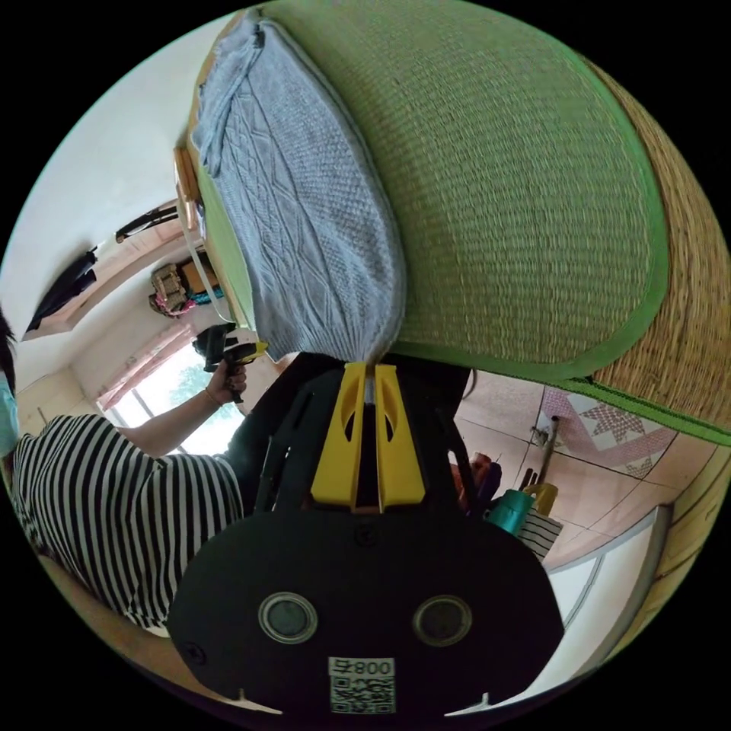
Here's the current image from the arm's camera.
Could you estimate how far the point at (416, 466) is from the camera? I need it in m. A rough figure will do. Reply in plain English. It's roughly 0.07 m from the lens.
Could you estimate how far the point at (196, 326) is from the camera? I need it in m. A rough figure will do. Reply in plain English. It's roughly 2.14 m from the lens.
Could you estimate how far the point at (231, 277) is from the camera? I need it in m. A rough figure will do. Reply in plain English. It's roughly 0.63 m from the lens.
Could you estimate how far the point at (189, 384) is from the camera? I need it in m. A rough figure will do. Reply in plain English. It's roughly 2.52 m from the lens.
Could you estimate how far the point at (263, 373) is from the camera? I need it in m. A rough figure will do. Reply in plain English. It's roughly 3.01 m from the lens.
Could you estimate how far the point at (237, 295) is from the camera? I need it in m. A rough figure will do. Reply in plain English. It's roughly 0.69 m from the lens.
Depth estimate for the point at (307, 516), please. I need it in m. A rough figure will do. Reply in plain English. Somewhere near 0.05 m.
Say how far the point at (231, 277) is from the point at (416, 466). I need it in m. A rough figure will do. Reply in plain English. Around 0.84 m.
